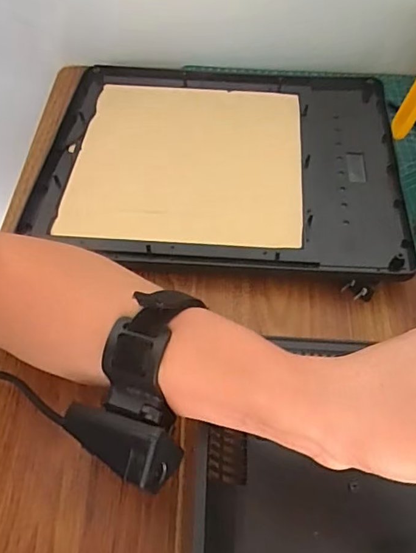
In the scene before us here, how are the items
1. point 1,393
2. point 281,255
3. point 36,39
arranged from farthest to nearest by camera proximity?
point 36,39, point 281,255, point 1,393

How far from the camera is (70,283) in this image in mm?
298

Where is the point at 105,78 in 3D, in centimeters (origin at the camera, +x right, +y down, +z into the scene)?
(-12.1, -23.6, 57.1)

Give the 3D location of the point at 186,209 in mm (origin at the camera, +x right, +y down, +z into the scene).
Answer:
(-20, -63, 450)

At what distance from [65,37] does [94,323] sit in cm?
41.0

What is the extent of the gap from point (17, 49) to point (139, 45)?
0.171m

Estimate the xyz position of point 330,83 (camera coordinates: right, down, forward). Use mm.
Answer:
(145, -229, 555)

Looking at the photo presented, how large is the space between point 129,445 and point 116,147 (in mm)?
332

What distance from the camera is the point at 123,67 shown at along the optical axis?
0.571m

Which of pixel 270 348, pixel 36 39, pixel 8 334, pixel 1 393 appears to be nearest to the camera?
pixel 270 348

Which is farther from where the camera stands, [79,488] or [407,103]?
[407,103]

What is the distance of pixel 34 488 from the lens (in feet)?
1.091

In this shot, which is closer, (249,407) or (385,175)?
(249,407)

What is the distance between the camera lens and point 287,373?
0.241m

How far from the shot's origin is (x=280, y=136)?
0.489 meters

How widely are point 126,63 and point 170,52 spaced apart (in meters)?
0.063

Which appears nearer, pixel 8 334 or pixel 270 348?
pixel 270 348

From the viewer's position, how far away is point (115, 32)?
511mm

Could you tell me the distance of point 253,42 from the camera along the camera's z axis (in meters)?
0.536

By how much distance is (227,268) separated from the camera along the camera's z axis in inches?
16.18

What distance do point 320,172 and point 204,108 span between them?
0.159m

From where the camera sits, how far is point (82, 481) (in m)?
0.335

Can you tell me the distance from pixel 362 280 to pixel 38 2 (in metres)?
0.434
